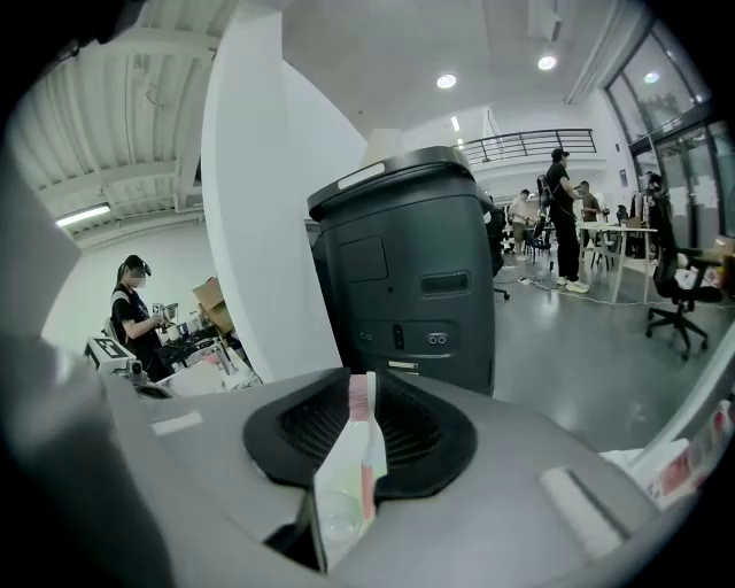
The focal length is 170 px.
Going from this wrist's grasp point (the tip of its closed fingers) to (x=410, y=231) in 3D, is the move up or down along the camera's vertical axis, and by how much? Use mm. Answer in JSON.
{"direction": "up", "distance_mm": 196}

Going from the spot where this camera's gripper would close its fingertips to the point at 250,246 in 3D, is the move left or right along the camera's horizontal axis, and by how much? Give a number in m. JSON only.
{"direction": "left", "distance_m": 0.273}

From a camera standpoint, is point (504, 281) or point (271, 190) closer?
point (271, 190)

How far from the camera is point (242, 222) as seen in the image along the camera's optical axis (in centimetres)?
35.0

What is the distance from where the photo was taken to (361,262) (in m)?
0.511

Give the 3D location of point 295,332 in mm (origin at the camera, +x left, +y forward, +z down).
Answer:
(201, 465, 129)

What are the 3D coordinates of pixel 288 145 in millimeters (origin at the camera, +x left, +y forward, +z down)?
(250, 437, -458)

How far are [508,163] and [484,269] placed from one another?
5876mm

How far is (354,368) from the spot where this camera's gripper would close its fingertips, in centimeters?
61.2

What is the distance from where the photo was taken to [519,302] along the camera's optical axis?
5.182 ft

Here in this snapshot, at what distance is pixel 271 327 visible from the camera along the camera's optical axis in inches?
15.98

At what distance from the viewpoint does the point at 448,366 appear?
0.470 m

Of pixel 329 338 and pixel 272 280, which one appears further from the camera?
pixel 329 338

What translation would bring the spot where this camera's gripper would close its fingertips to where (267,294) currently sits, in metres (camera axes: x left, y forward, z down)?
(0.243, 0.295, -0.035)

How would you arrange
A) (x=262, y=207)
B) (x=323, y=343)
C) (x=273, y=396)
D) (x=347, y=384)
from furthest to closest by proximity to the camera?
(x=323, y=343) → (x=262, y=207) → (x=347, y=384) → (x=273, y=396)

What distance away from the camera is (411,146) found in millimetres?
4580

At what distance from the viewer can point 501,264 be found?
5.149 feet

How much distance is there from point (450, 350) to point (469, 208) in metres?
0.390

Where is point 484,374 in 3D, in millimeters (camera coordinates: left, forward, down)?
(-378, 460, 282)

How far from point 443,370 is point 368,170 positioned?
591mm

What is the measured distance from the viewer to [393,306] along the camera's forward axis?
19.60 inches

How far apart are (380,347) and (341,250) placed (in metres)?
0.341

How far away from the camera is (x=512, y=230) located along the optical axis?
3261 mm

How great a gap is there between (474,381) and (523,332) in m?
1.185

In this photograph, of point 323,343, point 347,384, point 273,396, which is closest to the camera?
point 273,396

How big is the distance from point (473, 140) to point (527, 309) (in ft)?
17.432
